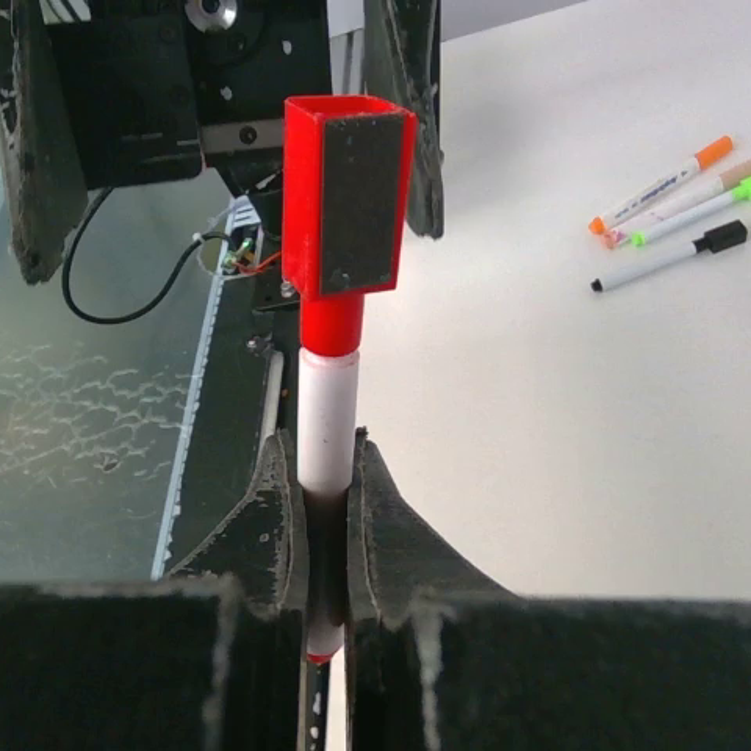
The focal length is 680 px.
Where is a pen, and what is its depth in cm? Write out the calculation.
Location: (720, 147)
Edges: (591, 231), (731, 141)
Apparent size = sqrt((731 - 591)^2 + (231 - 141)^2) = 166 px
True size ≈ 12.3 cm
Distance from the camera = focal length * true size / apparent size = 680 * 12.3 / 166 = 50.4 cm
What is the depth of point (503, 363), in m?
0.464
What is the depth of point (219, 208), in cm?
67.0
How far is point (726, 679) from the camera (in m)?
0.032
